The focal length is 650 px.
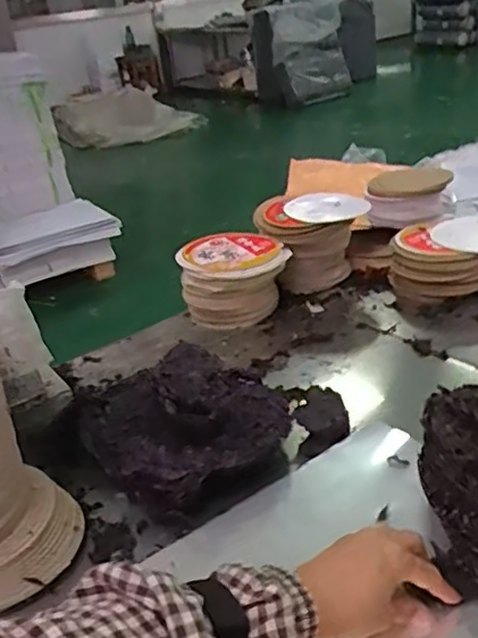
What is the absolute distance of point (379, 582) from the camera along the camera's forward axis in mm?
446

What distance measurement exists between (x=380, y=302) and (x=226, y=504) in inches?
18.47

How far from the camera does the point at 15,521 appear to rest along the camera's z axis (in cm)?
56.2

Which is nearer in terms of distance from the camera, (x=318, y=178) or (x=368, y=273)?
(x=368, y=273)

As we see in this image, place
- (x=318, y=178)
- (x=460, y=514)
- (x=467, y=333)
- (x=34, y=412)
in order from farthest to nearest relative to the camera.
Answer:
(x=318, y=178), (x=467, y=333), (x=34, y=412), (x=460, y=514)

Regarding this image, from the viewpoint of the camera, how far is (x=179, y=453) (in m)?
0.633

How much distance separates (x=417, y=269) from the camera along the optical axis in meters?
0.982

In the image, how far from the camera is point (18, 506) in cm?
56.8

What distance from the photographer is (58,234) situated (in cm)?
243.3

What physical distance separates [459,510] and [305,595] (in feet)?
0.571

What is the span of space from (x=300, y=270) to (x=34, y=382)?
44.3 centimetres

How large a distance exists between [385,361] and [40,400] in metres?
0.442

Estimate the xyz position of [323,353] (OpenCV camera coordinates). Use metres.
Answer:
(0.115, 0.047, 0.878)

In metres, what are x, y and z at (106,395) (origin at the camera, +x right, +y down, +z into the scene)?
(-0.161, 0.093, 0.790)

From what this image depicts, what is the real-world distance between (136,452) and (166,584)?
289mm

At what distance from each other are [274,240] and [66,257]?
167.3cm

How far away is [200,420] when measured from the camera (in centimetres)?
63.3

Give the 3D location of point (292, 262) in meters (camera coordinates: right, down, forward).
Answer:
(0.082, -0.086, 0.994)

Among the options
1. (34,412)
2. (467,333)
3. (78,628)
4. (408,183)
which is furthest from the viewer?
(408,183)

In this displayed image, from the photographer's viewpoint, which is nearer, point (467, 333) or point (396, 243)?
point (467, 333)

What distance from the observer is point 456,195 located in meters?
1.319

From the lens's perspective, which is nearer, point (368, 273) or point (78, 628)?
point (78, 628)

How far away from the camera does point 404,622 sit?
474mm
